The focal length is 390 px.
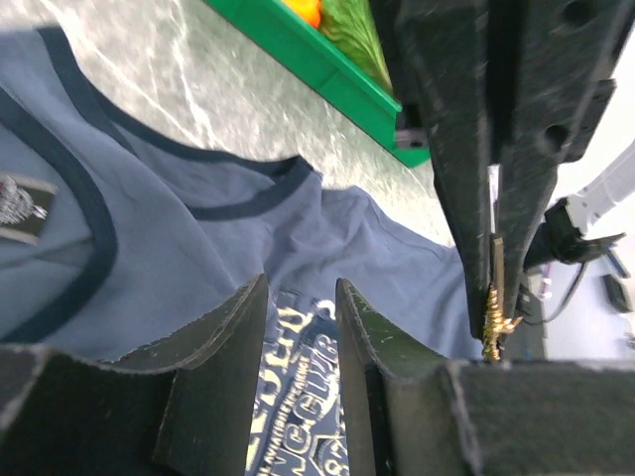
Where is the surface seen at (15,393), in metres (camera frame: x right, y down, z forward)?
(-0.025, 0.013, 0.032)

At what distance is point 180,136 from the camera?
0.332 meters

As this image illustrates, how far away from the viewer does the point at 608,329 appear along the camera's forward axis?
78.6cm

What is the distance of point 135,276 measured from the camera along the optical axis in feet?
0.844

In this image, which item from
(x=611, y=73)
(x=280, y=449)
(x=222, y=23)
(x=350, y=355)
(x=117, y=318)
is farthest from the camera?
(x=222, y=23)

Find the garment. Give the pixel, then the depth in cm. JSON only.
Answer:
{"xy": [199, 237], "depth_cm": 26.8}

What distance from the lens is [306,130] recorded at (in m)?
0.438

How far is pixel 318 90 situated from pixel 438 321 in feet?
1.003

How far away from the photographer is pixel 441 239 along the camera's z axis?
525 mm

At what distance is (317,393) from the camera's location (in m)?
0.308

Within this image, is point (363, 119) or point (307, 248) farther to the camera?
point (363, 119)

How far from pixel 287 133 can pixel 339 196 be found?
3.66 inches

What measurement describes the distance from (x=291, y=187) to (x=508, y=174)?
0.260 metres

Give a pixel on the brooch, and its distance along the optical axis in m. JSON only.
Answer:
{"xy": [493, 319], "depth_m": 0.139}

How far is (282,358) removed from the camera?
307 millimetres

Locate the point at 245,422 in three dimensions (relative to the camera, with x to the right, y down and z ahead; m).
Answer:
(-0.020, 0.052, 0.110)

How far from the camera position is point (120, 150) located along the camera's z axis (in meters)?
0.264

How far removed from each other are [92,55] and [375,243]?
302 millimetres

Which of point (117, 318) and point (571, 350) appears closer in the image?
point (117, 318)
